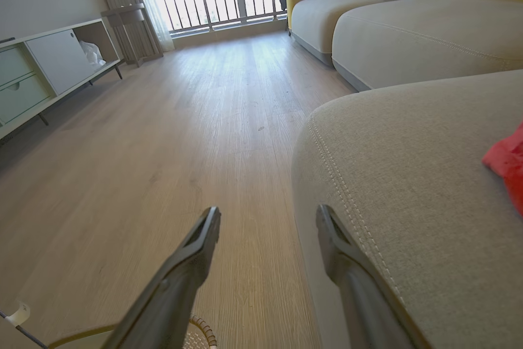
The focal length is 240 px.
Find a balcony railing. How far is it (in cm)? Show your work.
Location: (194, 15)
Edge pixels: (167, 17), (277, 17)
Span in pixels = 277 - 167 = 110 px
Physical span ≈ 131.9 cm
Distance = focal length * physical span / span in pixels = 240 * 131.9 / 110 = 287.8 cm
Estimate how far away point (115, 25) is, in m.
2.33
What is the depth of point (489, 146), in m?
0.21
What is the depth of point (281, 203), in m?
0.70
